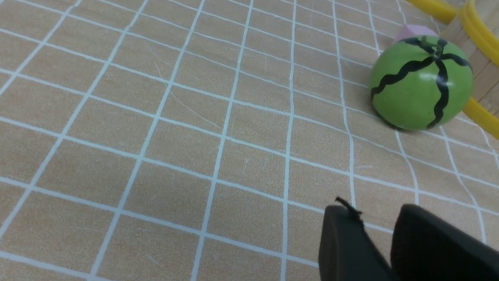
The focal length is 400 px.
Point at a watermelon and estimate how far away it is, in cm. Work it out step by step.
Pixel: (421, 78)
Edge pixels: (408, 37), (433, 126)
Span in the image = sqrt((433 - 408)**2 + (126 - 37)**2) = 92 px
True span ~ 7.2 cm
Depth = focal length * true span / span in the image = 400 * 7.2 / 92 = 31.3 cm
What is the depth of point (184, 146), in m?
0.257
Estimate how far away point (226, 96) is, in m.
0.303
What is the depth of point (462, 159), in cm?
33.5
